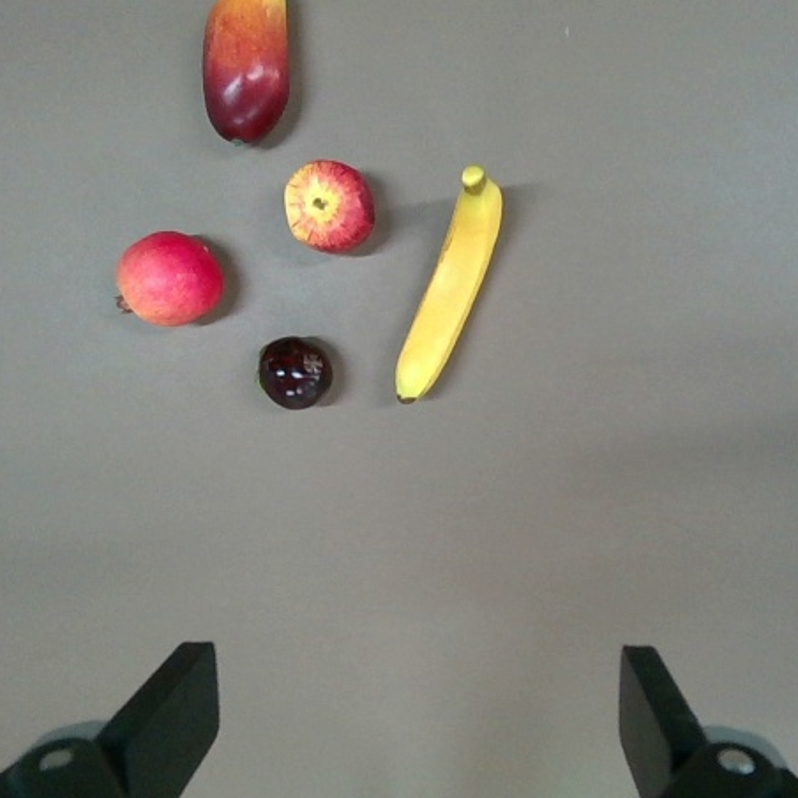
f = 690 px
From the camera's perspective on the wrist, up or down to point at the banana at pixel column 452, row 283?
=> up
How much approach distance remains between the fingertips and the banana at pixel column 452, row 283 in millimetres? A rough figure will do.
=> 391 mm
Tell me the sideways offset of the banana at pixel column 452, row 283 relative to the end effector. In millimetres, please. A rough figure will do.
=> 3 mm to the right
